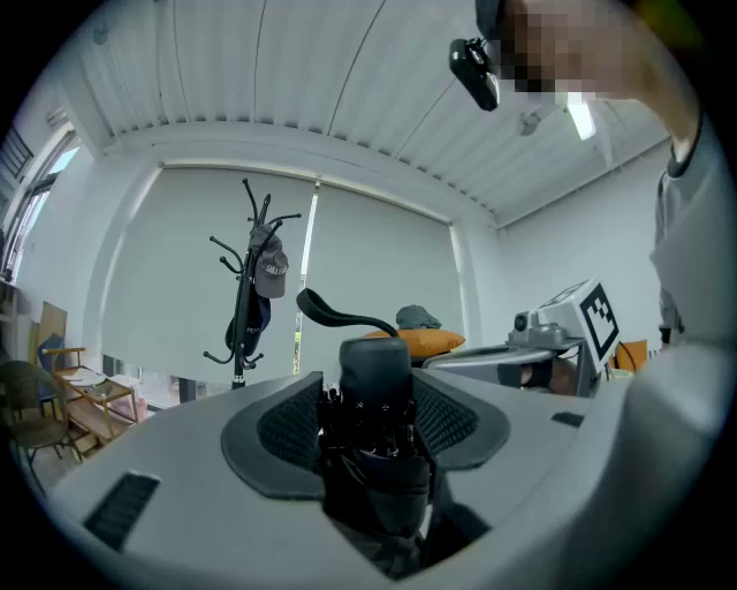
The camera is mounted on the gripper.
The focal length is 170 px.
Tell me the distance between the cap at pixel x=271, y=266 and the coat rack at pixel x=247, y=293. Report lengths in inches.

5.3 in.

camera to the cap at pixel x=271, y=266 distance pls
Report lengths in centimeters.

57.6 cm.

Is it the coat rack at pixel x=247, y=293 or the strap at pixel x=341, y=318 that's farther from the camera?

The coat rack.

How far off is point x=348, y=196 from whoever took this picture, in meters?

1.620 m.

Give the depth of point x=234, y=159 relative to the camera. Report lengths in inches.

44.2 in.

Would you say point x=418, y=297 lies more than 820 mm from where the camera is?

Yes.

